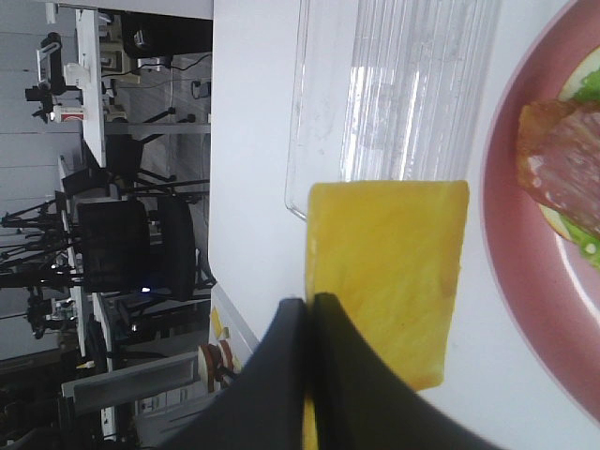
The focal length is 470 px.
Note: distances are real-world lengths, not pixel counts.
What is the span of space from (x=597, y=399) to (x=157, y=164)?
3802 millimetres

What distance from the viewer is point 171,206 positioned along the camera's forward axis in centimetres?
206.4

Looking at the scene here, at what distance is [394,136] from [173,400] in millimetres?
1358

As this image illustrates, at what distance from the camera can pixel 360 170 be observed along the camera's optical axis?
1.253ft

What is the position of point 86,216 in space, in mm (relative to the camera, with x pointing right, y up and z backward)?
(-1024, -39, -2266)

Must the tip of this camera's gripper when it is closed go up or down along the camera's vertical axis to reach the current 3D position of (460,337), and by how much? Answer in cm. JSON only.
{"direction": "down", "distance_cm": 5.3}

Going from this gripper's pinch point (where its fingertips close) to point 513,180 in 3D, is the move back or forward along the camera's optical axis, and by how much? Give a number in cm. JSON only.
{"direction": "forward", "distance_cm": 11.9}

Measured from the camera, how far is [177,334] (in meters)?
2.498

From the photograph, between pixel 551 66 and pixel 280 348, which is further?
pixel 551 66

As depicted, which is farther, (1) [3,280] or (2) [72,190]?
(2) [72,190]

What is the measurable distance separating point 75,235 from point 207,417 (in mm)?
2686

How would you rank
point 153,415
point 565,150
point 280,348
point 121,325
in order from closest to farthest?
point 280,348 → point 565,150 → point 153,415 → point 121,325

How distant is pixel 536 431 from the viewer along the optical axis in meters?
0.264

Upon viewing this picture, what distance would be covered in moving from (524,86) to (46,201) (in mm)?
4018

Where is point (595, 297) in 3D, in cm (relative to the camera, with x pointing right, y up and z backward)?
(14.1, -4.3, -22.5)

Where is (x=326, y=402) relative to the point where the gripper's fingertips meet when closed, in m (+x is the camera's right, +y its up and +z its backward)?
(0.005, -0.004, 0.035)

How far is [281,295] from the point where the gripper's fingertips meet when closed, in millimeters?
421

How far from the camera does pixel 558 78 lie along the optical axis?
0.221m

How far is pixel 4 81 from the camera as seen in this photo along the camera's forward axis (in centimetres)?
339.3

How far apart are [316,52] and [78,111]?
1995 mm

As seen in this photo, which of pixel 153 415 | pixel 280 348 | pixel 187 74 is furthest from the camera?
pixel 187 74

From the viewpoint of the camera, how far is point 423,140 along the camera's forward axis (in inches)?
12.59

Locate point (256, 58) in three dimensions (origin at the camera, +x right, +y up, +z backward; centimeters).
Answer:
(-5.0, 17.1, -53.7)

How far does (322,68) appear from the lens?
0.414 m

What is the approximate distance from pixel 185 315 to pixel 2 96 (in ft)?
7.378

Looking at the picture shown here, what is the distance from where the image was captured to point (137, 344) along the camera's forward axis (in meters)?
2.319

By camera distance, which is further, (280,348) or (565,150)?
(565,150)
